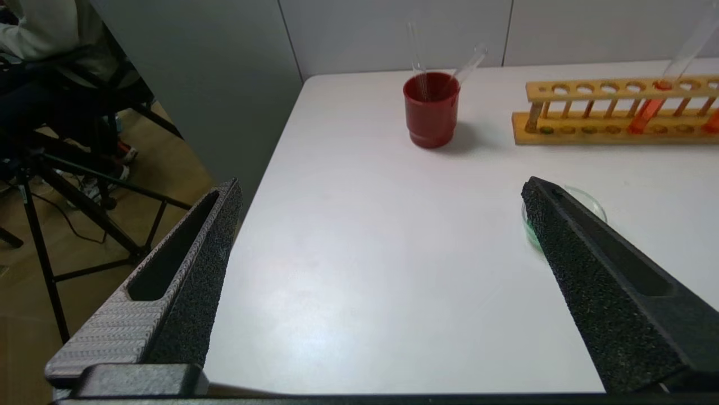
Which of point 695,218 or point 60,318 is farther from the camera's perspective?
point 60,318

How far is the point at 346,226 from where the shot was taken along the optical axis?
1.637ft

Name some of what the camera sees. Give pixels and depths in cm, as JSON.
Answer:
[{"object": "table", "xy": [364, 270], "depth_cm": 45.2}]

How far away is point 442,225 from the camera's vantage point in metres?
0.475

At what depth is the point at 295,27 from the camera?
27.43 inches

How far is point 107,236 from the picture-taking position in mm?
1643

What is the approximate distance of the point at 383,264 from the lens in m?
0.453

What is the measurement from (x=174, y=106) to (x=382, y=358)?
863mm

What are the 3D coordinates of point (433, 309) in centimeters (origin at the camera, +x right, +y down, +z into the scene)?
(8.7, 12.3, 40.8)

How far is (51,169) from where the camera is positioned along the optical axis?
1.171 meters

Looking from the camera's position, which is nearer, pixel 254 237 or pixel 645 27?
pixel 254 237

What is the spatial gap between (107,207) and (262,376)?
5.690ft

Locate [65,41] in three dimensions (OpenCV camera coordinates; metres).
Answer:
(-0.941, -0.512, 1.161)

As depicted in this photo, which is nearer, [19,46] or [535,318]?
[535,318]

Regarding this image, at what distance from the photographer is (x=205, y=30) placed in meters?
0.740

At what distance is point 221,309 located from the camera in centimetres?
45.2

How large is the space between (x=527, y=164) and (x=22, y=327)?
188.3 centimetres

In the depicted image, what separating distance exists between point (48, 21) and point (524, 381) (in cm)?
151.6
